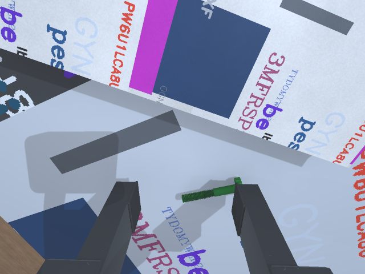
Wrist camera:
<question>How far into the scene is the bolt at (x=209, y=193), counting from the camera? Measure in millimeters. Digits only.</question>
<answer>140</answer>
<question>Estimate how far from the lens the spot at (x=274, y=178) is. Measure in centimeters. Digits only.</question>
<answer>14.3</answer>
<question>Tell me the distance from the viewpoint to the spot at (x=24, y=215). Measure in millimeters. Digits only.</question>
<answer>167</answer>
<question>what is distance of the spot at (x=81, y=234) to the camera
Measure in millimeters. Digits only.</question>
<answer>174</answer>
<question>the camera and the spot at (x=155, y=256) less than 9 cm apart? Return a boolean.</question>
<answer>False</answer>
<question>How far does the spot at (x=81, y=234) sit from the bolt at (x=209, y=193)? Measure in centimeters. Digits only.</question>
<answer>12.3</answer>
